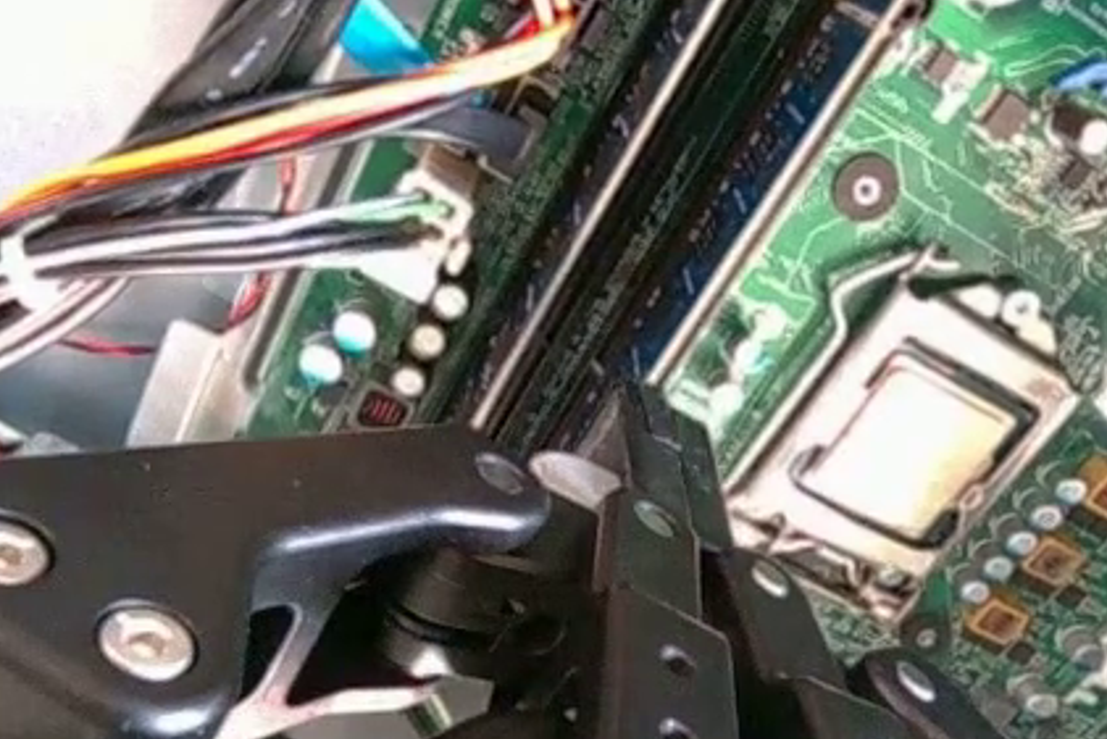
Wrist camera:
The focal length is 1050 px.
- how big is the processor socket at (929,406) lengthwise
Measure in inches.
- about 2.8 inches
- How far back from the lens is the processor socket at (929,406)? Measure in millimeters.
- about 203 millimeters
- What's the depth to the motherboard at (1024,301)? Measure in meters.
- about 0.194 meters
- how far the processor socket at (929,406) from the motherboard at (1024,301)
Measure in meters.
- about 0.026 meters
